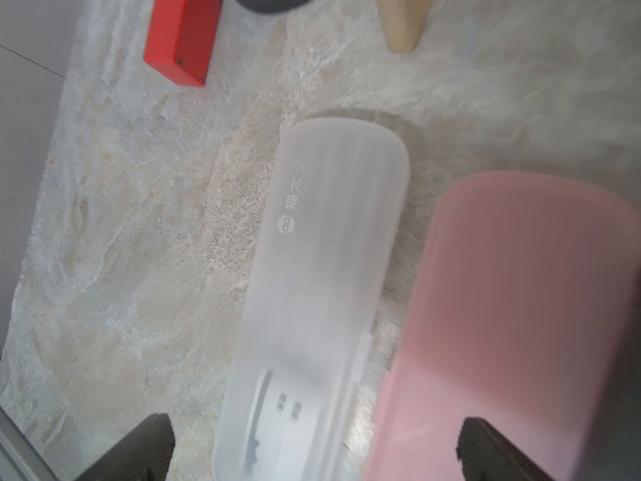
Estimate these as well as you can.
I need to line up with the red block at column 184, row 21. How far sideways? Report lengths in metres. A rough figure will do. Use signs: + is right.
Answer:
-0.09
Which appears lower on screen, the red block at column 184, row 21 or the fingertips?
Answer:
the fingertips
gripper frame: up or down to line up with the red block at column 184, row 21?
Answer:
up
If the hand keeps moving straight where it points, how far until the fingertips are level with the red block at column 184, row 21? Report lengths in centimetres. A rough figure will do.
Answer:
17
